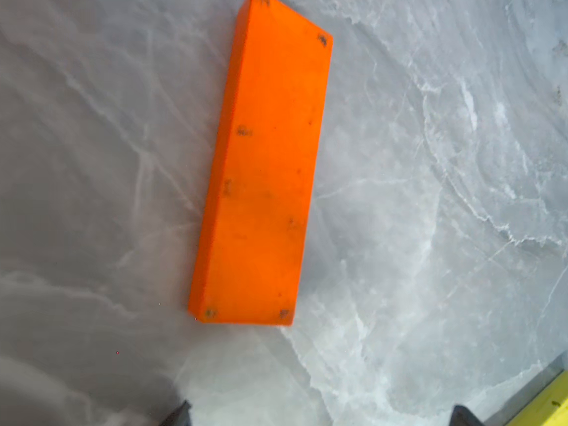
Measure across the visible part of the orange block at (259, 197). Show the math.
True size ≈ 8.8 cm
Edge pixels: (238, 322), (292, 10)
Size in pixels = √((292 - 238)² + (322 - 10)²) = 317 px
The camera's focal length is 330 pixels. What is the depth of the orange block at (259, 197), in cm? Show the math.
Distance = focal length × true size / size in pixels = 330 × 8.8 / 317 = 9.2 cm
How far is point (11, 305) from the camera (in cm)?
7.5
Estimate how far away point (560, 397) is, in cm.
21.3
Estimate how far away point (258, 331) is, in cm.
10.8
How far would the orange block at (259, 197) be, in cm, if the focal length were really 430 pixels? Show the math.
Distance = focal length × true size / size in pixels = 430 × 8.8 / 317 = 11.9 cm
